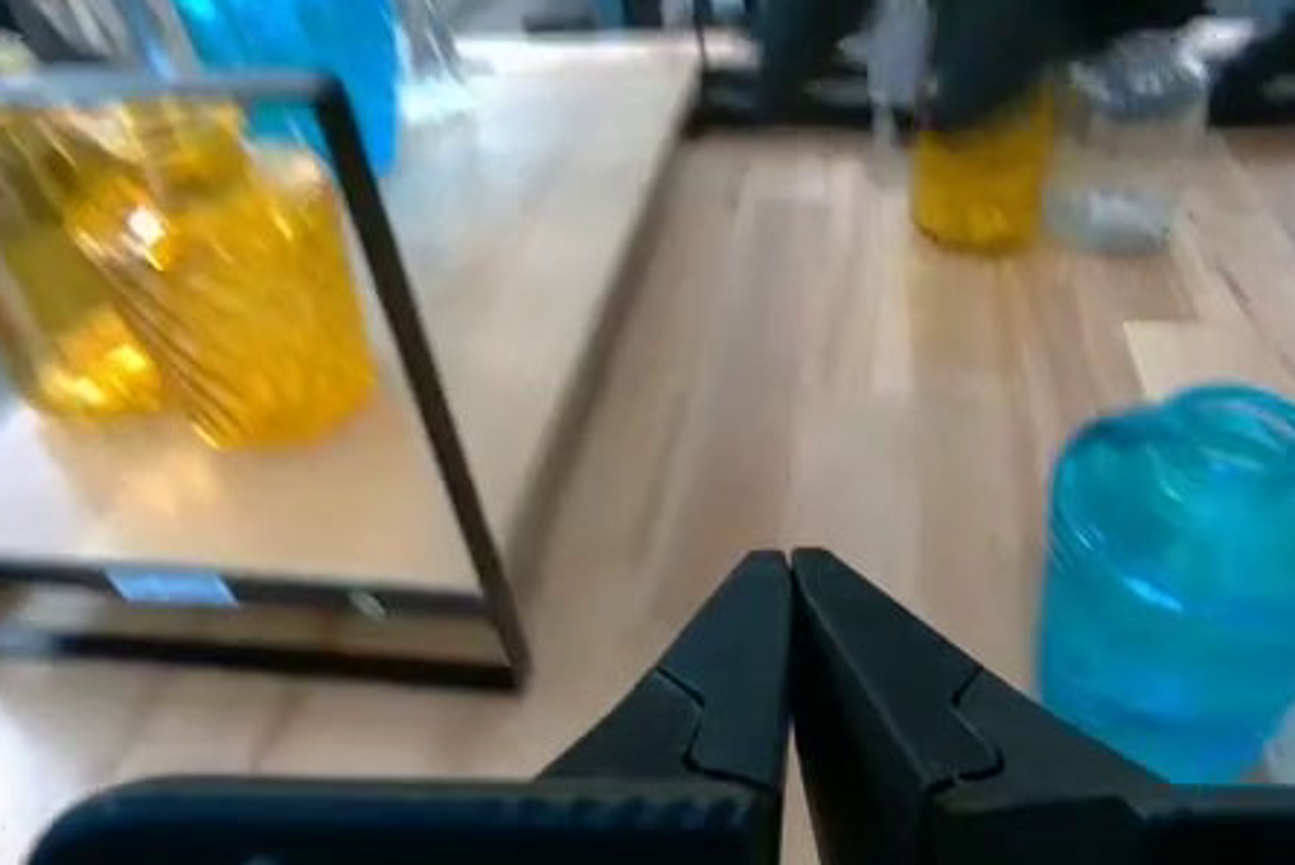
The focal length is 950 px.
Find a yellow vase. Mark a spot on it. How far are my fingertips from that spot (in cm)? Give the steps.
Where the fingertips would meet: pixel (797, 595), depth ≈ 11.0 cm
Yellow vase: pixel (979, 170), depth ≈ 43.2 cm
Forward = object depth - fingertip depth = 43.2 - 11.0 = 32.2 cm
Right of the fingertips ≈ 11.3 cm
Down from the fingertips ≈ -13.9 cm
Total distance = √(forward² + right² + down²) = √(32.2² + 11.3² + (-13.9)²) = 36.8 cm
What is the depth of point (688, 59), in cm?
55.2
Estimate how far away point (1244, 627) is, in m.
0.191
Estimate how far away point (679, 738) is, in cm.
6.3
